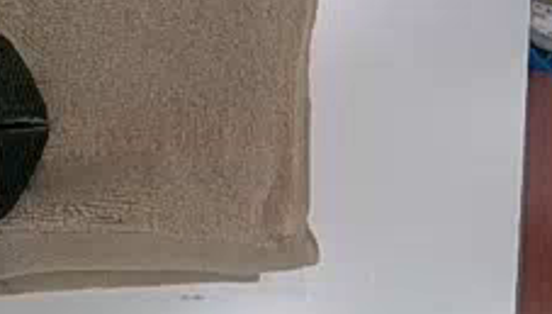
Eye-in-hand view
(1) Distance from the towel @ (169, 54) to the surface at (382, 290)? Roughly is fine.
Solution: Roughly 7 in.
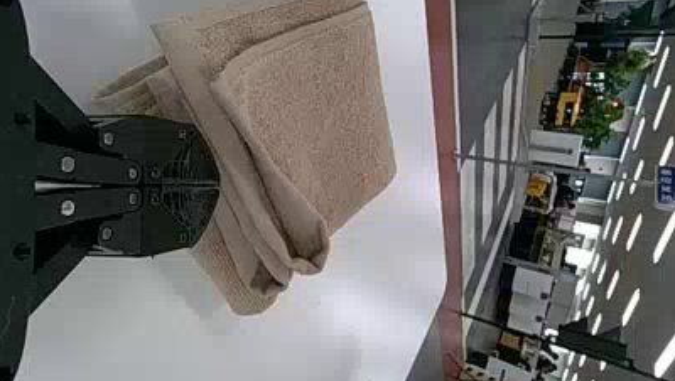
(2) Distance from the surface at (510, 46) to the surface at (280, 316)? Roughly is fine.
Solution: Roughly 212 in.
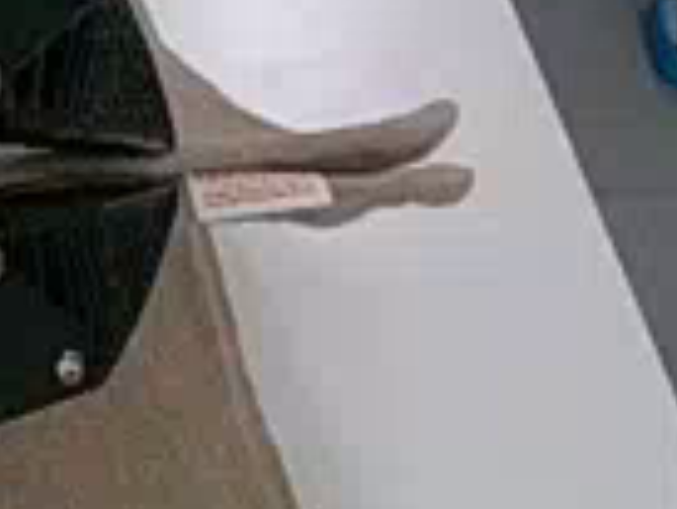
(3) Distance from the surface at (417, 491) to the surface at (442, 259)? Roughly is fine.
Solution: Roughly 4 in.
